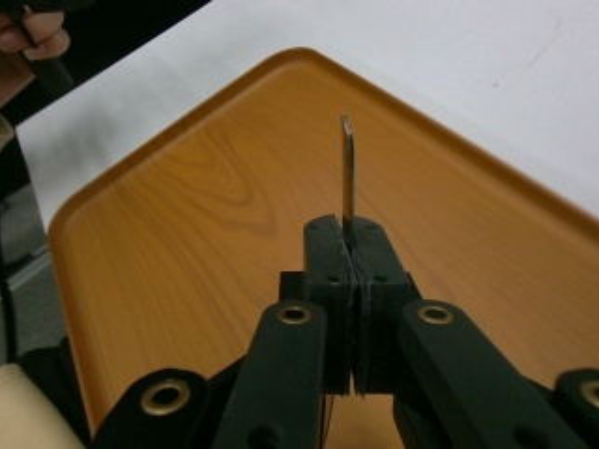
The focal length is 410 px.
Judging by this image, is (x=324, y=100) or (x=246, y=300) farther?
(x=324, y=100)

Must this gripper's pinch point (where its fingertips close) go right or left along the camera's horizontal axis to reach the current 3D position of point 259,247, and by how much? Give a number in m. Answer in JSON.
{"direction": "left", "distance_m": 0.036}

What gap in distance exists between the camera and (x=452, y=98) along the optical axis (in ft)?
0.93

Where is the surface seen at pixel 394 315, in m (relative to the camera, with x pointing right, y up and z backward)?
(0.019, -0.018, -0.080)

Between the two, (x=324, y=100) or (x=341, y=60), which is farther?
(x=341, y=60)

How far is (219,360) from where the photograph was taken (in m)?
0.23

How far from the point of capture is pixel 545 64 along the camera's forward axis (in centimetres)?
27.2

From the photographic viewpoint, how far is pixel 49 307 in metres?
1.25

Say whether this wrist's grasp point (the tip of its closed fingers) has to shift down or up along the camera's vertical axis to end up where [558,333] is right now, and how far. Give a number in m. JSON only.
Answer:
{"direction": "down", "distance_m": 0.043}

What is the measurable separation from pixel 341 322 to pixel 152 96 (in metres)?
0.39

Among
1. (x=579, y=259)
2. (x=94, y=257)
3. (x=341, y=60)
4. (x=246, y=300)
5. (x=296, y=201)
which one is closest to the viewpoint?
(x=579, y=259)

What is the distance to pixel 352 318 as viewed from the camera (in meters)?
0.08

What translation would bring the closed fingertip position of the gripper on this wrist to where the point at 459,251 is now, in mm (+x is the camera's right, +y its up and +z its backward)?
(76, -8, -104)

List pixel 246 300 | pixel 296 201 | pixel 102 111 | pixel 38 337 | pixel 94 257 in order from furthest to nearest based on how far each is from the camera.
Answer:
1. pixel 38 337
2. pixel 102 111
3. pixel 94 257
4. pixel 296 201
5. pixel 246 300

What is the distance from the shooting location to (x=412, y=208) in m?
0.24

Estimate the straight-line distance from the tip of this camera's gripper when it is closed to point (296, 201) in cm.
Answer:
16.2

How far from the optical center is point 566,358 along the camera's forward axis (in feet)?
0.57

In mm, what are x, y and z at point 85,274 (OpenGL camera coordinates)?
(-156, -36, -296)

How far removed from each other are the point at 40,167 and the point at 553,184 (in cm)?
43.5

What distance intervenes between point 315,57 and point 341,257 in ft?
0.96

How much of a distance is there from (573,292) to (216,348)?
184 mm

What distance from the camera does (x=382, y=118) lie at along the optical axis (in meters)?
0.29

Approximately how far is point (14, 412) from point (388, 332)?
31.3cm

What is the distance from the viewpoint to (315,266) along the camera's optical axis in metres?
0.09

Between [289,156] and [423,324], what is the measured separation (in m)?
0.24

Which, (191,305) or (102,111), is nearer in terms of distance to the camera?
(191,305)

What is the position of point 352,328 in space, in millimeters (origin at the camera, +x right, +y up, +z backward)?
(11, -21, -83)
